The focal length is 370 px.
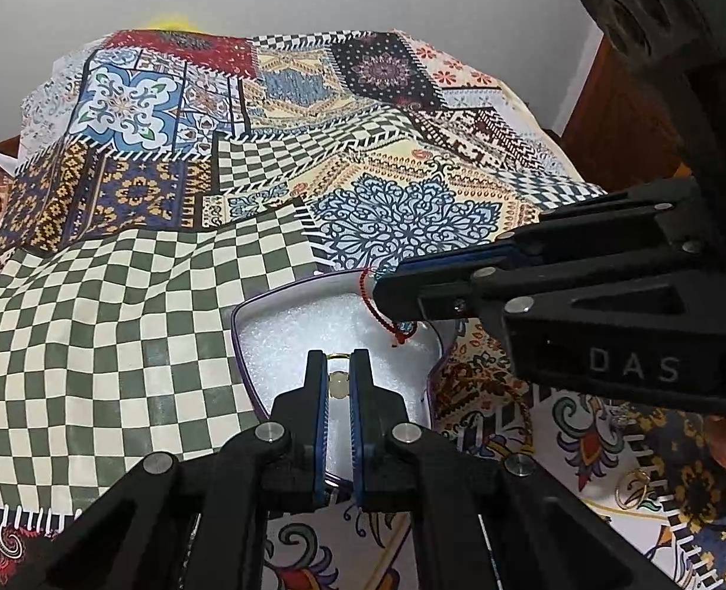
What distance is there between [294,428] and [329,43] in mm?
690

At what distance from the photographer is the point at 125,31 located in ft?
1.224

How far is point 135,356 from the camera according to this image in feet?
0.517

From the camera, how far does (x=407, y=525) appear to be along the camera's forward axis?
0.444 feet

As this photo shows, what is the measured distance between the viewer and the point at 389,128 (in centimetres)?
31.9

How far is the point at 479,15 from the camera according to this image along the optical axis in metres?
1.163

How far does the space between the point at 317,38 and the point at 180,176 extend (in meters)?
0.462

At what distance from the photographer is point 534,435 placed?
13.7cm

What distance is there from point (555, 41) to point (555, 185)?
1.797 meters

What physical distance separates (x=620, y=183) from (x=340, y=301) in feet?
6.572

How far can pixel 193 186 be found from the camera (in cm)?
29.0

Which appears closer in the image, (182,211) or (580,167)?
(182,211)

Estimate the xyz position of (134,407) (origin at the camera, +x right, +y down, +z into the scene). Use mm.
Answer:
(-110, 57, 146)

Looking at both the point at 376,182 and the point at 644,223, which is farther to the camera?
the point at 376,182

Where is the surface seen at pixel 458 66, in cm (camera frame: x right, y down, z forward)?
(18.1, -41.2, 55.4)

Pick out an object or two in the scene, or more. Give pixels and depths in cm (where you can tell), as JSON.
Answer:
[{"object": "heart-shaped box", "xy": [280, 337], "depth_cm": 16.3}, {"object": "gold ring", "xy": [338, 381]}, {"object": "bed", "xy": [115, 302], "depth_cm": 17.3}]

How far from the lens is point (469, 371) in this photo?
0.583 ft

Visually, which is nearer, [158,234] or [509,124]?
[158,234]
